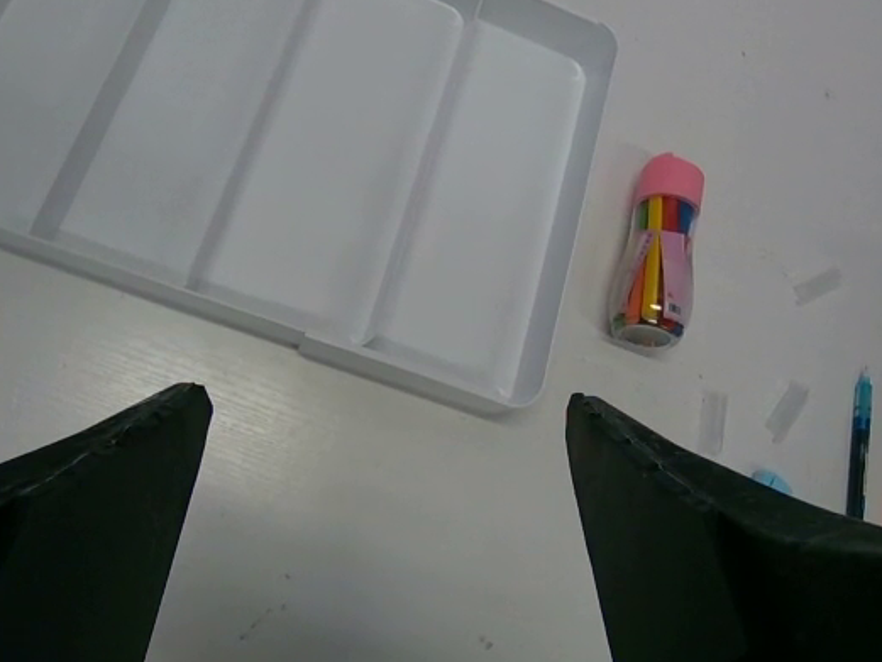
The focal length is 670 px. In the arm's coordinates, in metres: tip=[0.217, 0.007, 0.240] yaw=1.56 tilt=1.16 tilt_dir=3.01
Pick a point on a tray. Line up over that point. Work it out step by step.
Tray: pixel (298, 129)
Going straight down, the gripper lands at: (288, 463)
Offset right in the image ~ -0.006 m
Offset up in the image ~ 0.202 m
Image right, in the arm's axes = (cos(yaw), sin(yaw)) = (cos(1.56), sin(1.56)) = (0.011, 1.000)
Image up, in the arm's axes = (-sin(yaw), cos(yaw)) = (-1.000, 0.011)
Move = offset right * image right + offset up * image up = -0.006 * (0.011, 1.000) + 0.202 * (-1.000, 0.011) = (-0.202, -0.004) m
New position = tip + move = (0.217, 0.007) + (-0.202, -0.004) = (0.015, 0.003) m
Distance to move = sqrt((-0.202)**2 + (-0.004)**2) = 0.202 m
Lined up already (within 0.02 m)? 0.202 >= 0.02, so no
